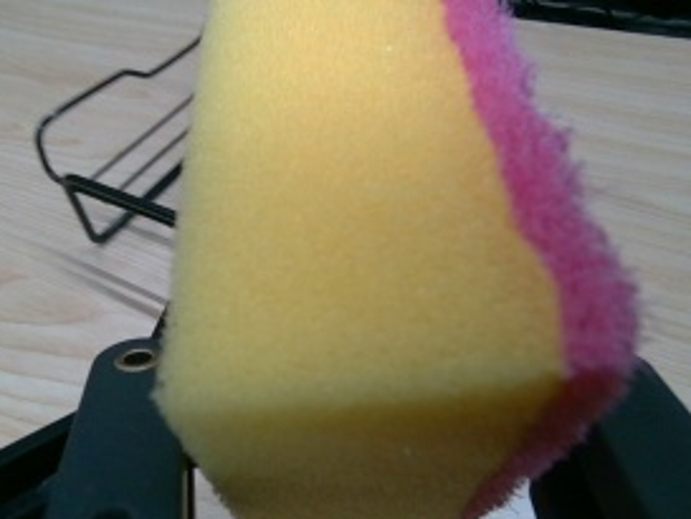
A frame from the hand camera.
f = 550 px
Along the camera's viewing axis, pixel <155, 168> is 29cm out.
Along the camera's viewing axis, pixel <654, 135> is 31cm out.
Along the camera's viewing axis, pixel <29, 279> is 24cm out.
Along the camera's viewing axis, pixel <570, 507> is 7cm out.
